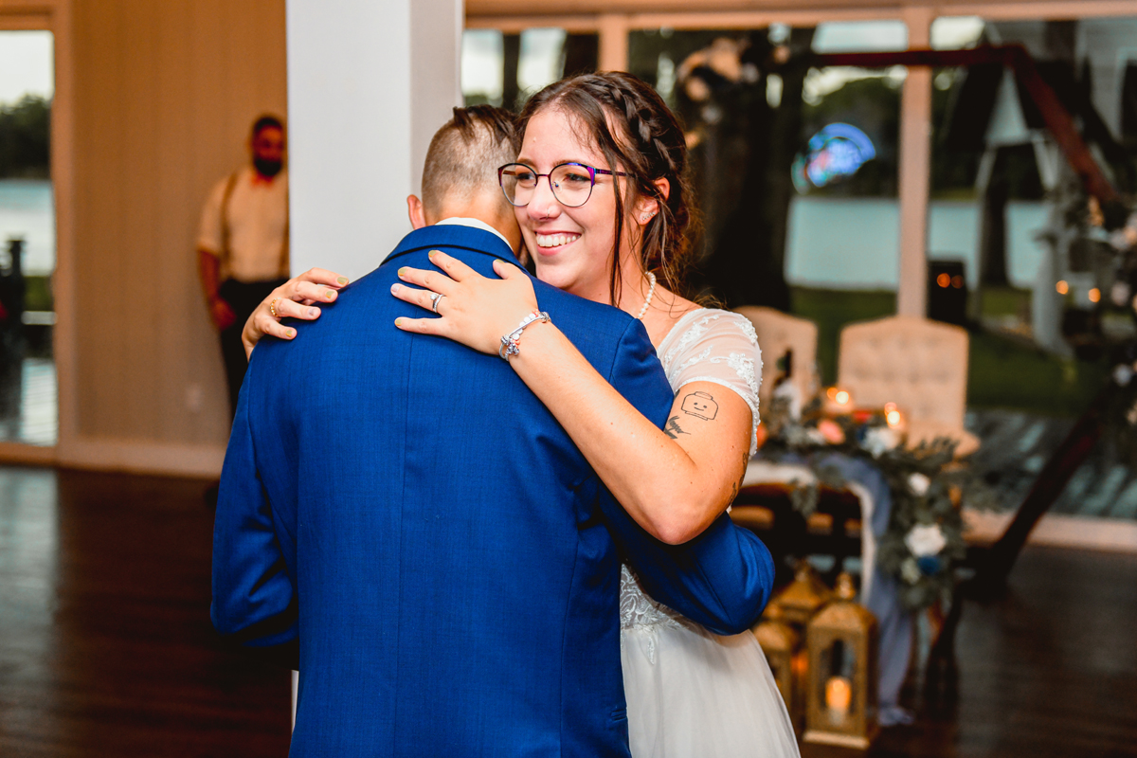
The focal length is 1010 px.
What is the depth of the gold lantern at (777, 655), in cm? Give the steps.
Edges: (770, 602), (788, 711)
Real size ~ 35.6 cm
Size in pixels = sqrt((788 - 770)**2 + (711 - 602)**2) = 110 px
Distance from the camera = focal length * real size / size in pixels = 1010 * 35.6 / 110 = 326.9 cm
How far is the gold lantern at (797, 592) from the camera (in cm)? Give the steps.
Edges: (819, 577), (783, 614)
Real size ~ 17.6 cm
Size in pixels = sqrt((819 - 783)**2 + (614 - 577)**2) = 52 px
Distance from the camera = focal length * real size / size in pixels = 1010 * 17.6 / 52 = 341.8 cm
